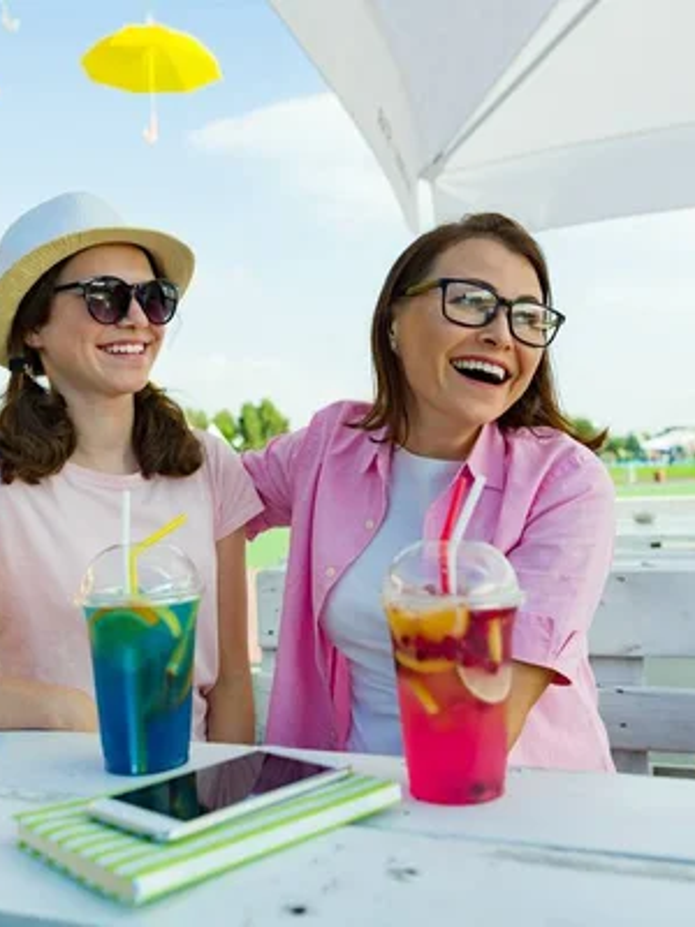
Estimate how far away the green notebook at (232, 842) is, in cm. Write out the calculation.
Edge pixels: (18, 840), (400, 798)
Actual span ≈ 28.4 cm
Apparent span = √((400 − 18)² + (840 − 798)²) = 384 px
Focal length ≈ 1050 px
Distance = focal length × actual span ÷ apparent span = 1050 × 28.4 ÷ 384 = 77.7 cm
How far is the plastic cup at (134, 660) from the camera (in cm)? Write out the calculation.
Edge pixels: (129, 545), (129, 777)
Actual span ≈ 21.9 cm
Apparent span = 777 − 545 = 232 px
Distance = focal length × actual span ÷ apparent span = 1050 × 21.9 ÷ 232 = 99.1 cm
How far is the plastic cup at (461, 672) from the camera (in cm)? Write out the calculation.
Edge pixels: (451, 541), (451, 805)
Actual span ≈ 22.0 cm
Apparent span = 805 − 541 = 264 px
Distance = focal length × actual span ÷ apparent span = 1050 × 22.0 ÷ 264 = 87.5 cm
